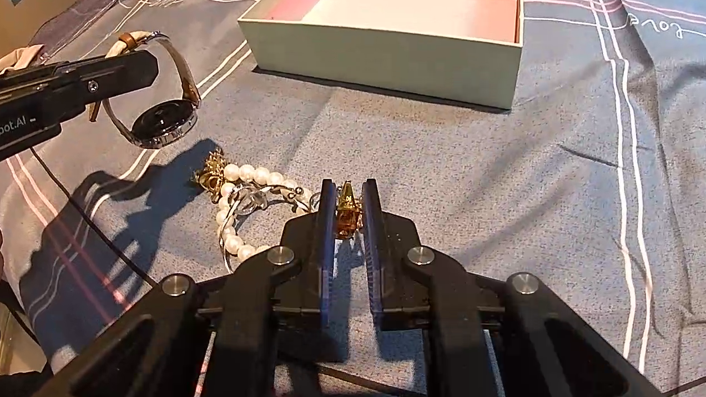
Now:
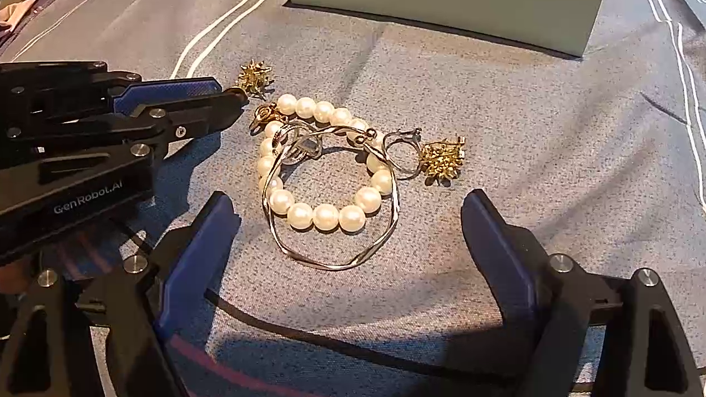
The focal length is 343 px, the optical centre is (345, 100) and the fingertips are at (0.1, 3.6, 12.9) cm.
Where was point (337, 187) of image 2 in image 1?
[277, 232]
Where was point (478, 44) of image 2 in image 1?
[411, 104]
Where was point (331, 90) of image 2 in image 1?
[281, 152]
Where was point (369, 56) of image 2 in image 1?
[315, 121]
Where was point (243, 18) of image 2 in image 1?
[219, 84]
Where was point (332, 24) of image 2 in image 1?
[290, 90]
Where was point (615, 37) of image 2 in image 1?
[549, 86]
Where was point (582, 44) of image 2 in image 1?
[509, 98]
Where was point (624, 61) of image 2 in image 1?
[551, 112]
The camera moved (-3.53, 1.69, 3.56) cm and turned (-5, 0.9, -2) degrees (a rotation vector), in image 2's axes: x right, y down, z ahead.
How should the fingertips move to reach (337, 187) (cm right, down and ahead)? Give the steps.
Match in image 1: (277, 232)
Lens distortion: small
Corrected for the turn = (277, 232) rotated by (5, -0.9, 2) degrees = (269, 197)
Shift in x = 269 - 337 = -68 px
Pixels from centre = 269 - 345 = -76 px
Depth = (focal length × move right - pixels from centre × move ahead) / shift = (343 × (-3.53) - (-76) × 3.56) / (-68) = (-1210.79 - (-270.56)) / (-68) = -940.23 / (-68) = 13.8 cm
Right of the camera = (x - centre x) × depth / focal length = (337 - 345) × 13.8 / 343 = -0.3 cm
Down from the camera = (y - centre y) × depth / focal length = (187 - 100) × 13.8 / 343 = 3.5 cm
From the fingertips = (right, down, depth) - fingertips = (-0.3, 3.5, 13.8) - (0.1, 3.6, 12.9) = (-0.4, -0.1, 0.9) cm
If I closed now, would that point be between the fingertips? maybe
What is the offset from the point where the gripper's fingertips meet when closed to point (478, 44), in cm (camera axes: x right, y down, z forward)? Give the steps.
Match in image 1: (411, 104)
Lens distortion: too large to triangulate
Estimated depth ≈ 17.8 cm
Right of the camera ≈ 7.4 cm
Down from the camera ≈ -3.1 cm
From the fingertips = (right, down, depth) - fingertips = (7.4, -3.1, 17.8) - (0.1, 3.6, 12.9) = (7.3, -6.7, 4.9) cm
If I closed now, would that point be between the fingertips? no
